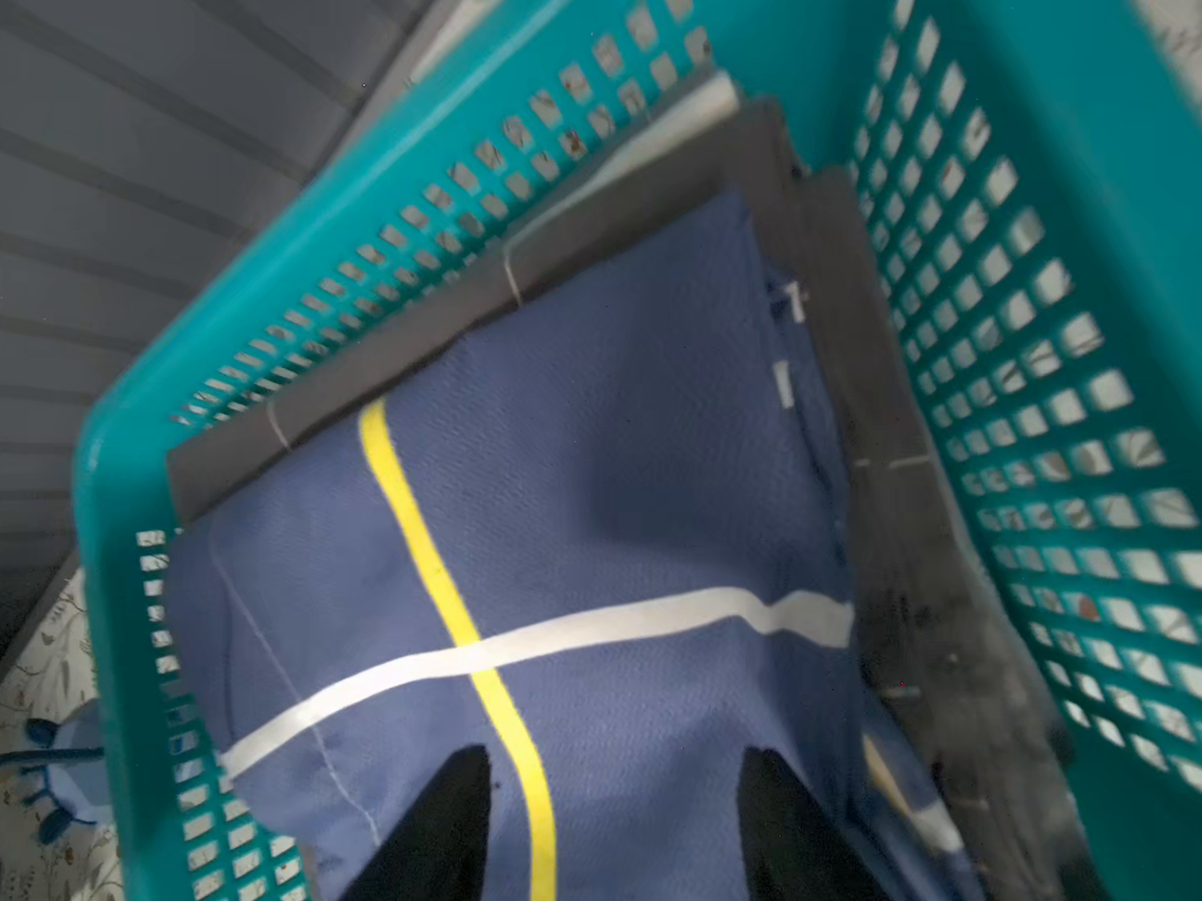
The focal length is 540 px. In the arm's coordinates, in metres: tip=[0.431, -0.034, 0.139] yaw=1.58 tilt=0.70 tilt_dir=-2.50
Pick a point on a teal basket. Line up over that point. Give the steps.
Teal basket: pixel (1173, 458)
Going straight down, the gripper lands at: (686, 727)
Offset right in the picture ≈ 0.084 m
Offset up in the picture ≈ 0.053 m
Picture right, in the arm's axes = (cos(yaw), sin(yaw)) = (cos(1.58), sin(1.58)) = (-0.009, 1.000)
Picture up, in the arm's axes = (-sin(yaw), cos(yaw)) = (-1.000, -0.009)
Move = offset right * picture right + offset up * picture up = 0.084 * (-0.009, 1.000) + 0.053 * (-1.000, -0.009) = (-0.054, 0.084) m
New position = tip + move = (0.431, -0.034) + (-0.054, 0.084) = (0.377, 0.050) m
Length of the move = sqrt((-0.054)^2 + 0.084^2) = 0.100 m
Lined up before moving (within 0.02 m)? 0.100 >= 0.02, so no
